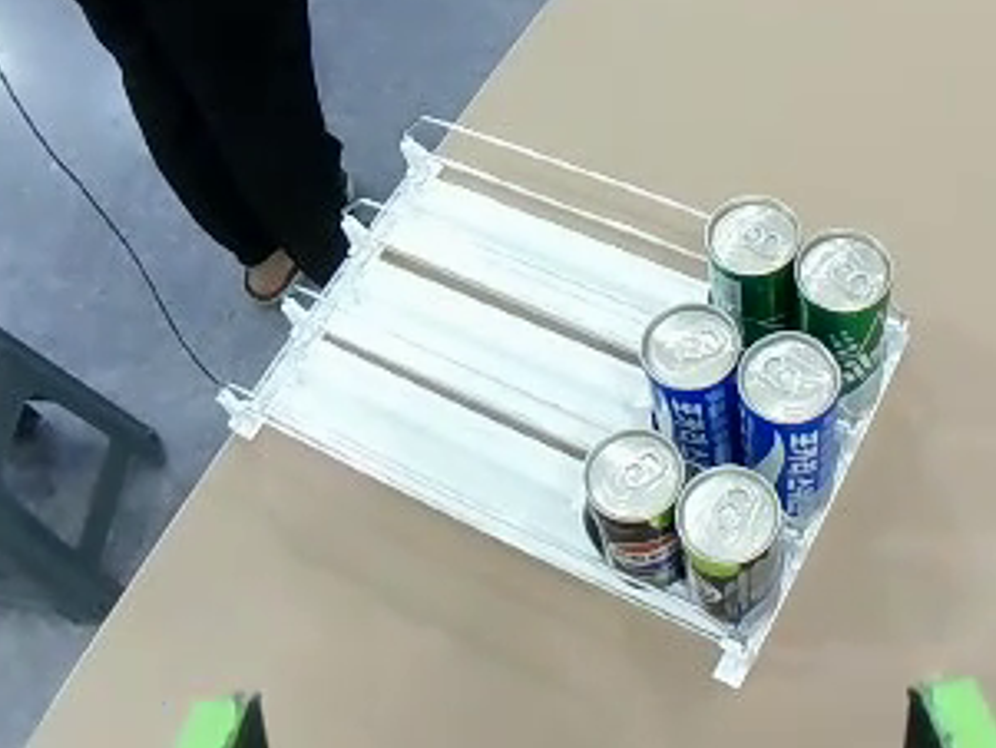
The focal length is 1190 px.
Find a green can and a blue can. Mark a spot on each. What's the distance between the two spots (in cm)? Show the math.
Green can: at (752, 239), depth ≈ 62.9 cm
Blue can: at (693, 345), depth ≈ 60.3 cm
Gap across the image ≈ 6.6 cm
Depth gap = 62.9 - 60.3 = 2.6 cm
Straight-line distance = sqrt(gap across the image^2 + depth gap^2) = sqrt(6.6^2 + 2.6^2) = 7.1 cm
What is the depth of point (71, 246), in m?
2.072
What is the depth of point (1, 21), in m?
2.451
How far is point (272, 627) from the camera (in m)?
0.708
